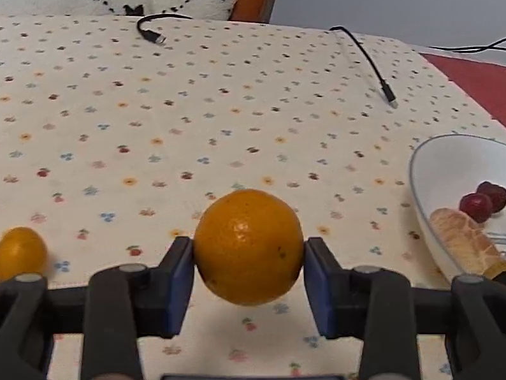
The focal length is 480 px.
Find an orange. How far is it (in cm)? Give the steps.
Location: (248, 247)
Opposite edges: (231, 192), (267, 302)
Size in the image = √((267 - 231)² + (302 - 192)²) = 116 px
Physical size ≈ 3.6 cm
Distance = focal length × physical size / size in the image = 480 × 3.6 / 116 = 14.9 cm
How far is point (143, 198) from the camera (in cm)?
26.8
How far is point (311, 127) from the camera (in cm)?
37.6
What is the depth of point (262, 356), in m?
0.199
